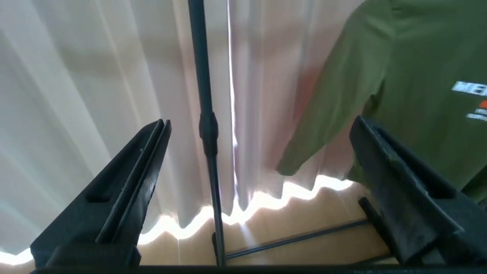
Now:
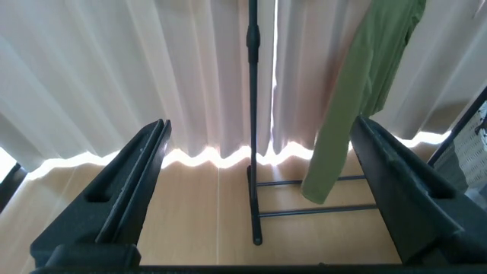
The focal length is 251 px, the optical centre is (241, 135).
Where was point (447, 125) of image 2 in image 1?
hidden
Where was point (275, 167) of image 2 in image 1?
[243, 225]
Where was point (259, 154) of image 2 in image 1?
[224, 214]
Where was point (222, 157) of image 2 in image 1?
[181, 226]
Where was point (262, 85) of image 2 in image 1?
[220, 147]
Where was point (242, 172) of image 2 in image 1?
[206, 241]
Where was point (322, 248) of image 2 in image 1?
out of view
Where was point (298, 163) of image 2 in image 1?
[268, 216]
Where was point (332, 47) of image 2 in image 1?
[293, 101]
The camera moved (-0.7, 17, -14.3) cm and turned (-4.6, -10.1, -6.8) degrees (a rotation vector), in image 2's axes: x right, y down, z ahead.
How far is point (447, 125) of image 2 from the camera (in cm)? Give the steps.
In image 1: hidden, so can't triangulate
Depth by eye ≈ 118.2 cm
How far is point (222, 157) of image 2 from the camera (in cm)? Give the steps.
In image 1: (181, 226)
Lens distortion: small
Corrected for the turn = (181, 226) rotated by (4.6, 10.1, 6.8) degrees = (219, 197)
Shift in y = 197 − 157 = 40 px
Pixels from centre = 197 − 135 = 62 px
Depth = (focal length × move down − pixels from centre × move ahead) ÷ shift = (251 × 17 − 62 × (-14.3)) ÷ 40 = (4267 − (-886.6)) ÷ 40 = 5153.6 ÷ 40 = 128.8 cm
